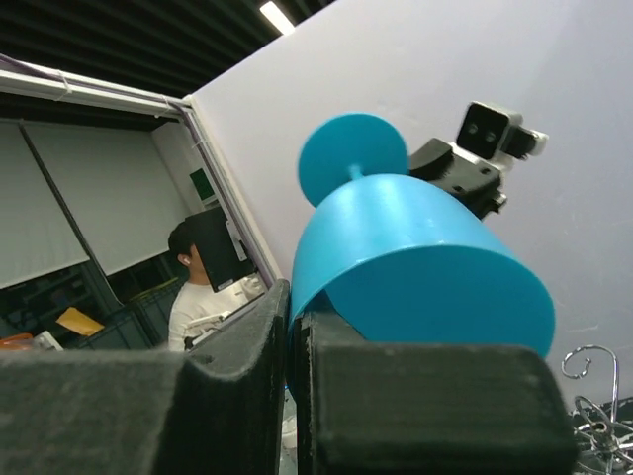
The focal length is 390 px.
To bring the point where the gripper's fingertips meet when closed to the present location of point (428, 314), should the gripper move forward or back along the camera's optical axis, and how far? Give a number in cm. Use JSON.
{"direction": "back", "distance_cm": 2.6}

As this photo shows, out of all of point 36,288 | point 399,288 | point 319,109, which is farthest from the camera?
point 36,288

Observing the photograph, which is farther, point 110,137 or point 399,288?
point 110,137

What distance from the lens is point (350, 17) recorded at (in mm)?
749

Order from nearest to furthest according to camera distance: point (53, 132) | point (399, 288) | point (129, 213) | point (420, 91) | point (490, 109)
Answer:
point (399, 288) → point (490, 109) → point (420, 91) → point (53, 132) → point (129, 213)

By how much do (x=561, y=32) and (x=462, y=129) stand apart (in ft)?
1.682

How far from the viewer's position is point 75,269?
2.776 meters

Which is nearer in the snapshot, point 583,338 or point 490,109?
point 490,109

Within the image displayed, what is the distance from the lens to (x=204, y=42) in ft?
9.412

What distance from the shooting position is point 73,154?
3084 mm

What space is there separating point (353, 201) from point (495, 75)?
2.331 ft

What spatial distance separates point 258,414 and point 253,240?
820mm

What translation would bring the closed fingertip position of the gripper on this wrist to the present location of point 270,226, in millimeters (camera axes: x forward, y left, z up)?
(737, 98, 51)

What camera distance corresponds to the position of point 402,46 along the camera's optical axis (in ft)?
2.429

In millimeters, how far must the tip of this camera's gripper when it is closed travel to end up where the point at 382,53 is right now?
725

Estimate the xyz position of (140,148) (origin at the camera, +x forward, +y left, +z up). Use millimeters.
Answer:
(3860, 1759, 920)

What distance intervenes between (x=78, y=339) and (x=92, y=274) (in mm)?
660

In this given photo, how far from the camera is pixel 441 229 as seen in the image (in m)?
0.118

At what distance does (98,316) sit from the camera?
9.214 feet

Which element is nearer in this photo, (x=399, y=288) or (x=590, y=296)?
(x=399, y=288)

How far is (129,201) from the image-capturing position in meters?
3.456

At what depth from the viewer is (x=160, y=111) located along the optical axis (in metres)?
0.754

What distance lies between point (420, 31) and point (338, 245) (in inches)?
29.36

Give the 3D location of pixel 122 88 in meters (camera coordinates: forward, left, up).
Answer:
(0.645, 0.326, 0.255)

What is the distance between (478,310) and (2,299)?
2901mm

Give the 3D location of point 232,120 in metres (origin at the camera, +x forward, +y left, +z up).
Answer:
(0.851, 0.185, 0.265)

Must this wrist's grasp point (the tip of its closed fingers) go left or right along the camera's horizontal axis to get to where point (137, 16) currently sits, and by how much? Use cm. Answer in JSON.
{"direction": "left", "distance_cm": 106.7}
